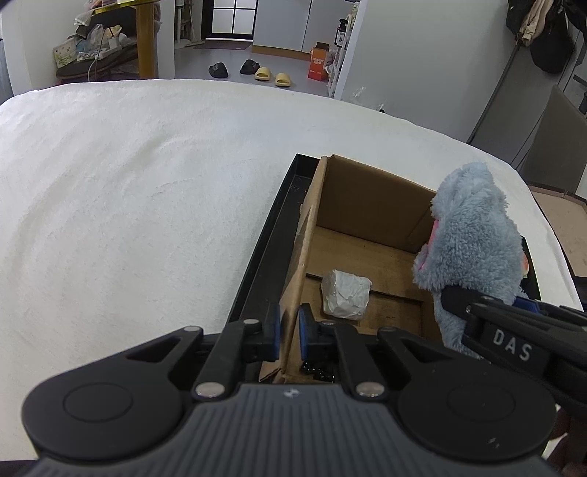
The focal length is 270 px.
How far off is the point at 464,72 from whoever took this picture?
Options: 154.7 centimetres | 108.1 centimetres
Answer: 108.1 centimetres
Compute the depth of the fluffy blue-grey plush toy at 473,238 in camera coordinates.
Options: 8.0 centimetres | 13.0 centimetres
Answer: 13.0 centimetres
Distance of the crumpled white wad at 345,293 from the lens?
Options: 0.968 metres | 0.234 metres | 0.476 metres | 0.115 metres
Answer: 0.234 metres
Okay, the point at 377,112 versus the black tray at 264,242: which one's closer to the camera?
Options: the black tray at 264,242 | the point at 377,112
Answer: the black tray at 264,242
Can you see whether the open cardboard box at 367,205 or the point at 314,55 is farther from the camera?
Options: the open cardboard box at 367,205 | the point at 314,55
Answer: the point at 314,55
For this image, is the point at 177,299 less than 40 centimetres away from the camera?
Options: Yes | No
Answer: Yes
